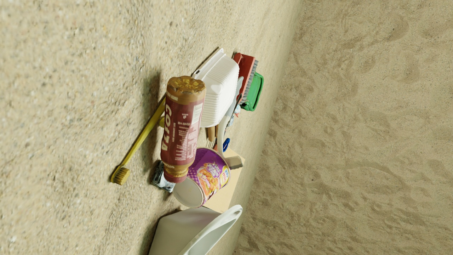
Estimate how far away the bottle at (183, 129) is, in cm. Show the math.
Edge pixels: (189, 75), (175, 183)
Physical span ≈ 17.0 cm
Apparent span = √((189 − 175)² + (183 − 75)²) = 109 px
Focal length ≈ 320 px
Distance from the camera = focal length × physical span ÷ apparent span = 320 × 17.0 ÷ 109 = 49.9 cm
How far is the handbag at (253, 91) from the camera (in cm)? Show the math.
Edge pixels: (262, 75), (246, 110)
Physical span ≈ 12.6 cm
Apparent span = √((262 − 246)² + (110 − 75)²) = 38 px
Distance from the camera = focal length × physical span ÷ apparent span = 320 × 12.6 ÷ 38 = 106.1 cm
